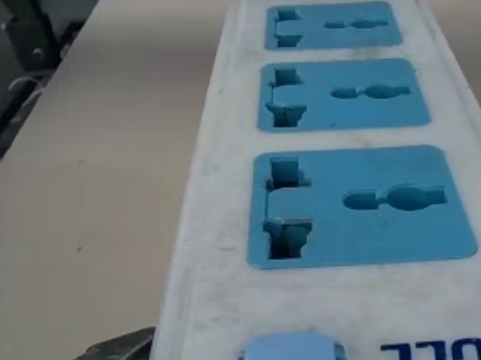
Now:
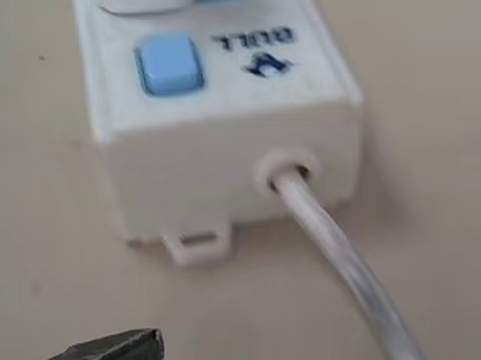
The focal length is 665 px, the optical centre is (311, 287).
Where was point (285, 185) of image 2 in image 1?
out of view
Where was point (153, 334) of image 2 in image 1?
on the gripper
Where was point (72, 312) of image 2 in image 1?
out of view
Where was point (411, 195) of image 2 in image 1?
out of view
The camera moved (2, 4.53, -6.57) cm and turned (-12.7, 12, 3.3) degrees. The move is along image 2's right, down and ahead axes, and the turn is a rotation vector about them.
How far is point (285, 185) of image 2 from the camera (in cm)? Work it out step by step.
Match in image 1: out of view, so can't triangulate
Depth ≈ 15.0 cm
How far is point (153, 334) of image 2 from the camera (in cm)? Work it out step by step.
Match in image 1: it moves with the camera, so can't triangulate
Depth ≈ 9.9 cm
